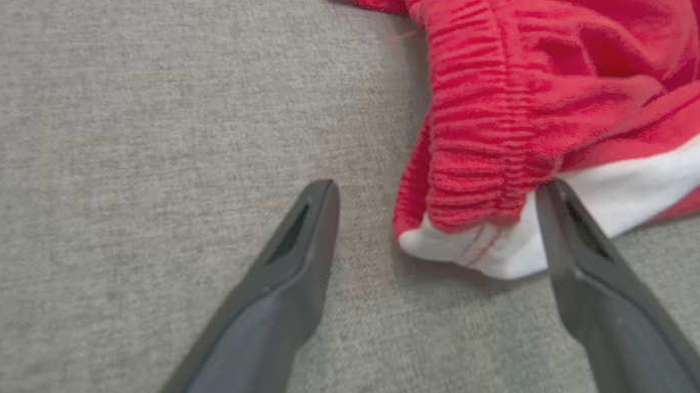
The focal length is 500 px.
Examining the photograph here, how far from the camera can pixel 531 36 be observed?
9.3 centimetres

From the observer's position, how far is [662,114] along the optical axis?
12.1 centimetres

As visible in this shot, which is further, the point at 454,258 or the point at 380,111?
the point at 380,111

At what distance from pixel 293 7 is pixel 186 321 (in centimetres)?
10.8

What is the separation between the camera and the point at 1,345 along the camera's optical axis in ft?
0.34

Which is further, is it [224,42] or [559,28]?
[224,42]

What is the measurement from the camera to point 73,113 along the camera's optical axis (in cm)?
13.4

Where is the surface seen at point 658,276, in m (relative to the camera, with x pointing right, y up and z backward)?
(0.085, -0.024, -0.130)

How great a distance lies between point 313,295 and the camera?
0.290ft

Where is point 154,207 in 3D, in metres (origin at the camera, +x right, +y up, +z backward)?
(-0.043, -0.002, -0.122)

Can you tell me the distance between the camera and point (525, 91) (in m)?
0.09

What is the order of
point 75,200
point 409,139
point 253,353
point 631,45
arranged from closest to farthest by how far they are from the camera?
point 253,353 < point 631,45 < point 75,200 < point 409,139

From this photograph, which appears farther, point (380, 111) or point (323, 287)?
point (380, 111)

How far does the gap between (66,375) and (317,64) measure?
0.10 meters

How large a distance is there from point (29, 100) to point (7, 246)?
0.135 ft

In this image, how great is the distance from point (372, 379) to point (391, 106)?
75 mm

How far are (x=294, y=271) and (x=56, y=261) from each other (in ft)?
0.19

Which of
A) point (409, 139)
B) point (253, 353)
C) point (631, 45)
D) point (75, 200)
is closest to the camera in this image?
point (253, 353)

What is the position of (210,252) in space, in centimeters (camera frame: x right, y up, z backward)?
(-3.0, -1.2, -11.8)

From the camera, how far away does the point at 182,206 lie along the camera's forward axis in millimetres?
123

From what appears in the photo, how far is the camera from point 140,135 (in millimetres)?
132

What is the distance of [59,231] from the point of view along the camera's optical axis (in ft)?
0.38

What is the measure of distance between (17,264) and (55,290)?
10 millimetres
